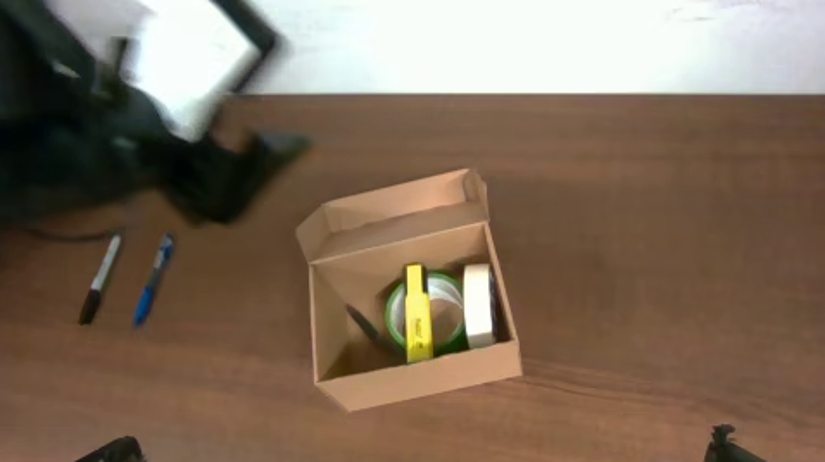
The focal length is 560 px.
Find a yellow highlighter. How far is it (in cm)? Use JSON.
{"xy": [420, 323], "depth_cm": 56.8}
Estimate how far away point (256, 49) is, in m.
0.292
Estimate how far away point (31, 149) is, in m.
0.255
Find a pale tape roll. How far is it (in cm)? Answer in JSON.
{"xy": [477, 273], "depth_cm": 56.3}
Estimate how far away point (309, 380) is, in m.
0.634
